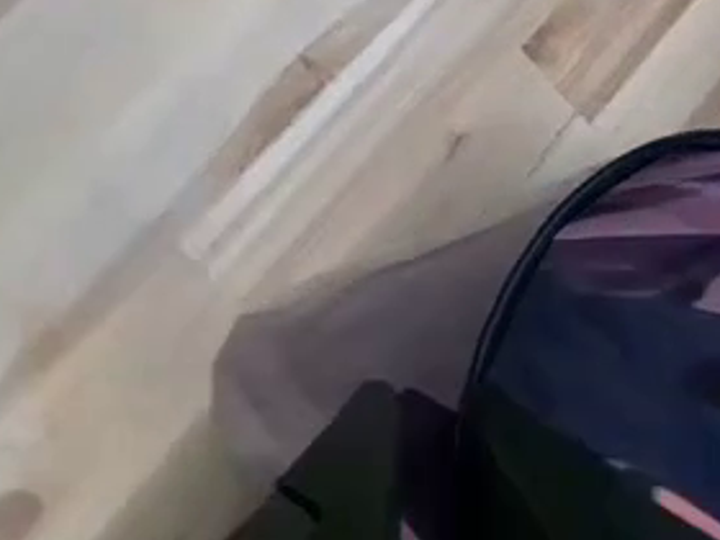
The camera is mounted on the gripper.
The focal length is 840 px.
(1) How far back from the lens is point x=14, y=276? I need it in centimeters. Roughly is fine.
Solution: That's 27 cm.
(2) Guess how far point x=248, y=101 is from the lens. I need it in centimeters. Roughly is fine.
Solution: 30 cm from the camera.
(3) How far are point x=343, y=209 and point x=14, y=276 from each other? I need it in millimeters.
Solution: approx 118 mm
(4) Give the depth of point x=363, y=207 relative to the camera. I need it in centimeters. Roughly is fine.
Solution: Roughly 31 cm.
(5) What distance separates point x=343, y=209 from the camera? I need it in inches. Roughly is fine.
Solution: About 12 in from the camera.
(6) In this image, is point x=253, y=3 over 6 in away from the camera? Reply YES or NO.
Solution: YES.
